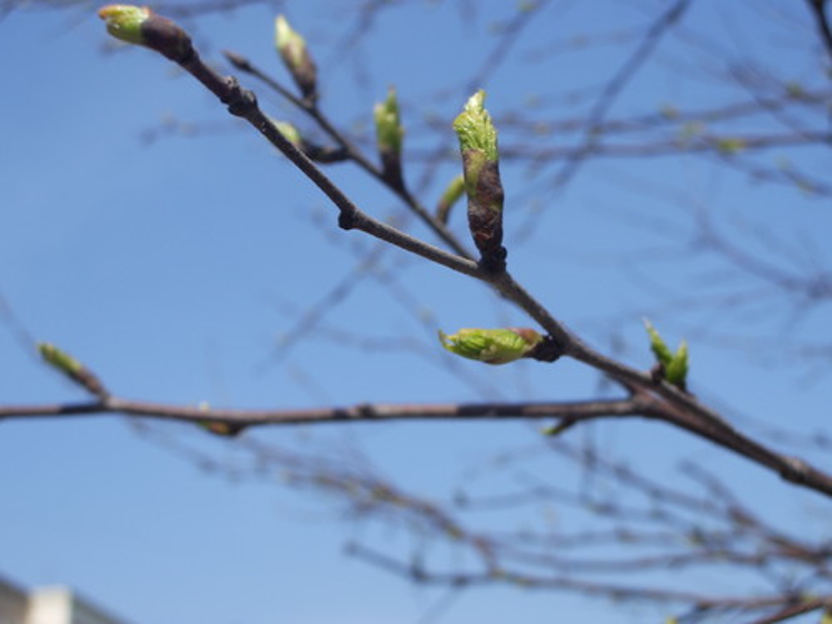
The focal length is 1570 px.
The reddish bud scale at <167, 39> appears at a camera distance of 11.0 centimeters.
The camera's distance to the unfurling leaf at <493, 343> comes out to 13.2 centimeters.
Measured in 3D, the distance from the reddish bud scale at <167, 39> to the spot at pixel <488, 177> is 2.6 centimeters.
The estimated depth of the young green leaf at <481, 180> from the camera is 11.9 centimeters.
Seen from the camera, the spot at pixel <488, 177> lies at a depth of 11.9 centimeters.
The 3D distance between the unfurling leaf at <493, 343> and the young green leaf at <481, 180> comes to 1.8 centimeters.
